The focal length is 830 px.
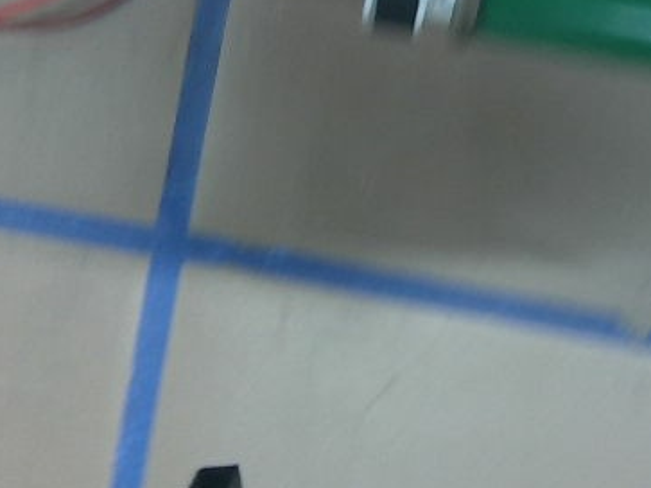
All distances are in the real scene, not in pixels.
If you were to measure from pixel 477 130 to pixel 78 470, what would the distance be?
0.561 feet

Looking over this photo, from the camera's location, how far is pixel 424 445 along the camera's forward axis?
280 mm

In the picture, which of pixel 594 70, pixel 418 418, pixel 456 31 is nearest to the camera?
pixel 456 31

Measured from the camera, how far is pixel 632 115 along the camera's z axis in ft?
0.843

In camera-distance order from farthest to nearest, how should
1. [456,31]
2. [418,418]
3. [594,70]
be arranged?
[418,418], [594,70], [456,31]

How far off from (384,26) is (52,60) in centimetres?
12.1

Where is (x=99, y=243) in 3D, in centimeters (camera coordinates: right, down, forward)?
(-7.1, -0.1, 27.6)

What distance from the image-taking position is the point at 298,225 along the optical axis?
10.65 inches

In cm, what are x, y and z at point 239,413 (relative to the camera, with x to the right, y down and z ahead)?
(-2.8, 5.5, 28.2)

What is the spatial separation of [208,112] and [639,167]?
13.9cm

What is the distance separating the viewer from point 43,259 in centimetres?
27.8

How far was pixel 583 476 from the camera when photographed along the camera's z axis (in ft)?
0.913

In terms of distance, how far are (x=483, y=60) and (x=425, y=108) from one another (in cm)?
2.4

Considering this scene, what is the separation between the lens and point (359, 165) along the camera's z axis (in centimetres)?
26.6

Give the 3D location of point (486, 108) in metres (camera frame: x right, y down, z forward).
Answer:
(0.051, -0.043, 0.260)

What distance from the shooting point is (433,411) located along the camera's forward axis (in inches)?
10.94

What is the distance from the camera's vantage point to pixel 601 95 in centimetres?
25.7

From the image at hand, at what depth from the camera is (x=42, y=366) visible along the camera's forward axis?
0.284 metres

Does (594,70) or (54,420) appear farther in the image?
(54,420)

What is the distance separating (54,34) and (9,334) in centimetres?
9.6

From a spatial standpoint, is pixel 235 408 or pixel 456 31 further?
pixel 235 408

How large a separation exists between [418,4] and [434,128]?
0.248 ft

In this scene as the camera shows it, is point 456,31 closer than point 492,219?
Yes
